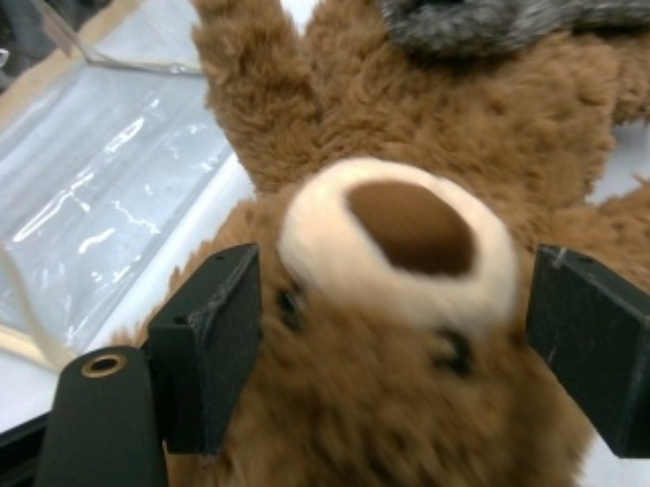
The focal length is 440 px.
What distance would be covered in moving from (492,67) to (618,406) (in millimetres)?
131

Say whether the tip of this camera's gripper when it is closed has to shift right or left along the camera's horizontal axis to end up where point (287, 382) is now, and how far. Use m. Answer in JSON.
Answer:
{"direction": "left", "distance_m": 0.025}

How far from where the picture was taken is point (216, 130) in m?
0.33

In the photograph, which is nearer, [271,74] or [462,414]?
[462,414]

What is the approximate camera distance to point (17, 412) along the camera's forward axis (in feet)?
0.75

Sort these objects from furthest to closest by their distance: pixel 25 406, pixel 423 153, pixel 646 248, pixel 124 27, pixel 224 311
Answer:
pixel 124 27 → pixel 25 406 → pixel 423 153 → pixel 646 248 → pixel 224 311

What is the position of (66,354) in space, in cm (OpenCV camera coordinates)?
(-13.1, 5.6, 23.3)

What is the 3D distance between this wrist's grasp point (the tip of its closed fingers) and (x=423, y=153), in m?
0.06

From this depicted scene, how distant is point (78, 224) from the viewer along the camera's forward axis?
0.30 meters

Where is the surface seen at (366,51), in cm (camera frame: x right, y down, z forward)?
(1.7, -7.5, 17.2)

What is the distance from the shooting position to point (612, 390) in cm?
6.8

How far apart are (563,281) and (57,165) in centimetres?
35.6

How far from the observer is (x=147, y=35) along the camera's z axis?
0.42 meters

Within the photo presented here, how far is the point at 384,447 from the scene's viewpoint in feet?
0.27

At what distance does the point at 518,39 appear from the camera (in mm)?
152

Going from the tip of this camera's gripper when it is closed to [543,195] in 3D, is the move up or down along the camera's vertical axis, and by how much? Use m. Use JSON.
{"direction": "up", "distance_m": 0.024}

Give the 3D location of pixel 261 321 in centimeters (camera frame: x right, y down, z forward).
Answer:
(-1.3, 1.6, 9.4)

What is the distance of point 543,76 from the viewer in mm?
151

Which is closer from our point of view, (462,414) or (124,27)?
(462,414)

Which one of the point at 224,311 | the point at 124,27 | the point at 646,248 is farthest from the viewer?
the point at 124,27

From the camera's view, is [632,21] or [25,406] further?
[25,406]

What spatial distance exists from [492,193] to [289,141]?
81mm

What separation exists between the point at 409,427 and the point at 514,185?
0.10 meters

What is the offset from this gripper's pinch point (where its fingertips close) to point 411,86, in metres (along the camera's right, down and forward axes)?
(0.015, -0.068, 0.054)

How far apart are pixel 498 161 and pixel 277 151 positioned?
8.6cm

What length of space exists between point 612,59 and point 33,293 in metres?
0.32

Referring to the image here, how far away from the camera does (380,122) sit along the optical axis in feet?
0.55
